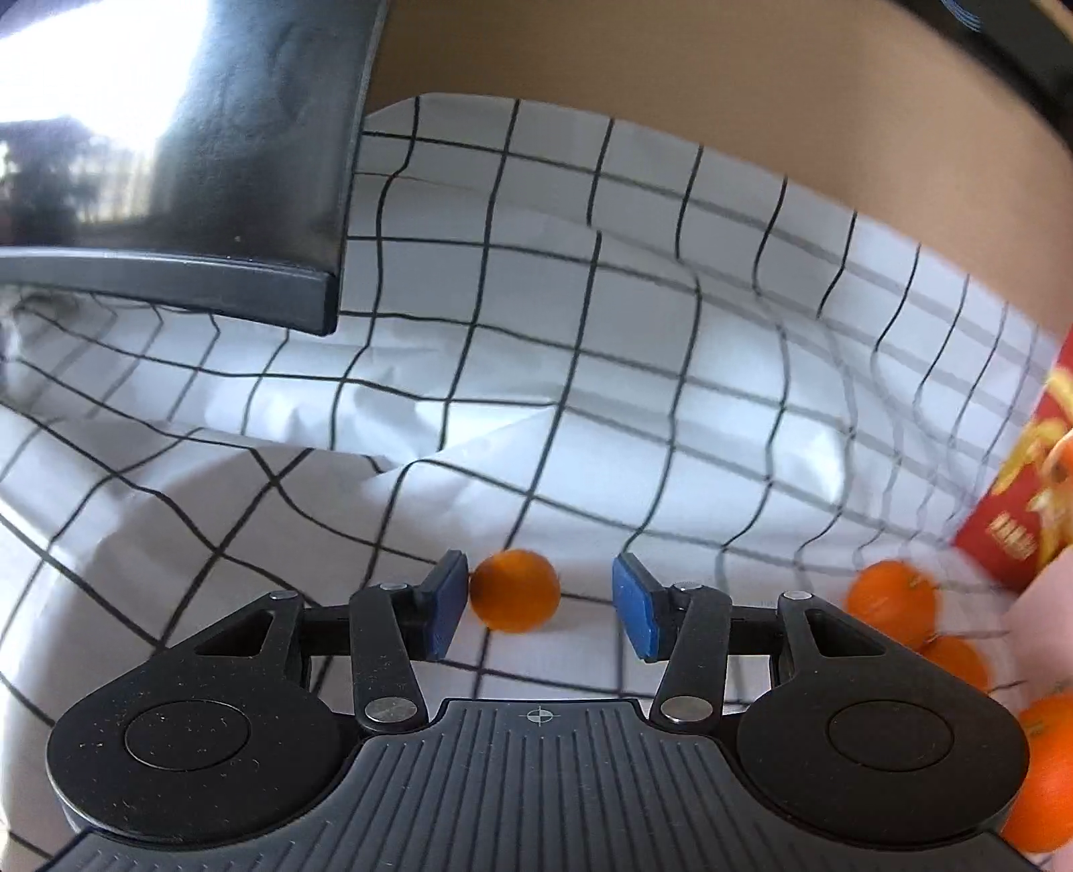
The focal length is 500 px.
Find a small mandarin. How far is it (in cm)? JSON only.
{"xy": [512, 585], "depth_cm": 15.7}
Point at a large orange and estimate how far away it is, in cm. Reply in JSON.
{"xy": [892, 594], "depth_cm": 16.6}
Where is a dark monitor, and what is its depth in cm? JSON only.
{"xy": [180, 143], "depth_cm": 10.2}
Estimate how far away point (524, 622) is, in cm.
15.8
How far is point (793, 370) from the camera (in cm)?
20.8
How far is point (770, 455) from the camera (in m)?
0.21
